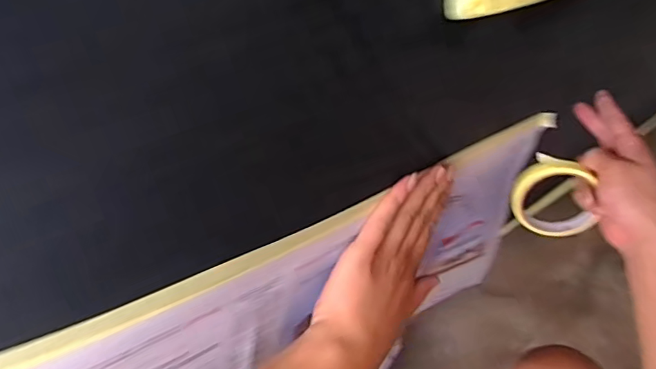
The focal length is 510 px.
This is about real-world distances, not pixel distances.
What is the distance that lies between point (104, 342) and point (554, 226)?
1.518 ft

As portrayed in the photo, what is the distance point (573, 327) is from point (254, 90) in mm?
956

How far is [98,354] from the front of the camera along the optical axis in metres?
0.297

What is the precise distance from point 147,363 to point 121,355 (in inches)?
0.89

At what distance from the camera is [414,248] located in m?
0.430

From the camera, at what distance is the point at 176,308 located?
1.039 feet

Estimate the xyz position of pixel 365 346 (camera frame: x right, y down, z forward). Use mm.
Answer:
(28, 121, 383)

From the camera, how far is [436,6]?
1.127 ft

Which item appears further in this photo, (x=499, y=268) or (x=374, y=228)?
(x=499, y=268)

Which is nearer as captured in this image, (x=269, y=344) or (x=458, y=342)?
(x=269, y=344)

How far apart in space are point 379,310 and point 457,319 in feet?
2.469

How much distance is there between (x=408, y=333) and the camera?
1.062 metres

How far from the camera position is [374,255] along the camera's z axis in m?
0.394

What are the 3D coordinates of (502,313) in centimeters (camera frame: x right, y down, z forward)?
(36.8, 27.2, 108.4)

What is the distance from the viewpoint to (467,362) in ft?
3.402

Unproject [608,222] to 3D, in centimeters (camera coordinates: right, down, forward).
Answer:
(27.2, 3.7, 49.6)

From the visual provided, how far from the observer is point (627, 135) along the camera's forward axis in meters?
0.507

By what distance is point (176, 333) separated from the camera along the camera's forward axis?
0.325 m

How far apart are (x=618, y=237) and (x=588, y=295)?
26.25 inches

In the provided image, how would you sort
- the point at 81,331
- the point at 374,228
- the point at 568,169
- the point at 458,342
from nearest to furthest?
1. the point at 81,331
2. the point at 374,228
3. the point at 568,169
4. the point at 458,342

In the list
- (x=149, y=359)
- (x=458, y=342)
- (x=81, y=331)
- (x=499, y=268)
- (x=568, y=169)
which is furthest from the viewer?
(x=499, y=268)

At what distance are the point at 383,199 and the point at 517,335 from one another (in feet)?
2.646
